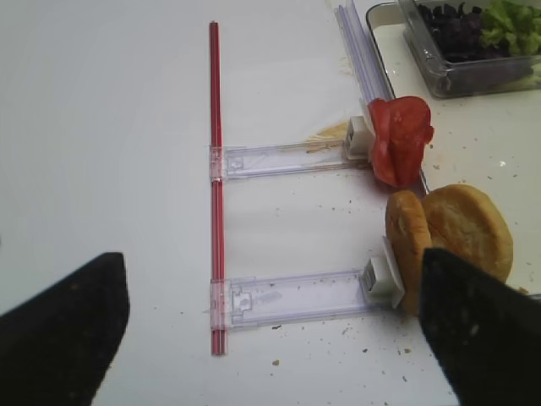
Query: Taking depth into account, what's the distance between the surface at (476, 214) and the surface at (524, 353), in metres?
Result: 0.211 metres
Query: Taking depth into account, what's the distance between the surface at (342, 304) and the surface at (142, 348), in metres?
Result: 0.157 metres
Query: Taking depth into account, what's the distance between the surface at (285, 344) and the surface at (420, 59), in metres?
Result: 0.325 metres
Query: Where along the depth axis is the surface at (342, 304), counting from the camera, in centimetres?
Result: 32.8 centimetres
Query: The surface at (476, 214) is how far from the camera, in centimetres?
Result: 26.7 centimetres
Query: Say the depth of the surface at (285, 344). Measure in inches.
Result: 12.3 inches
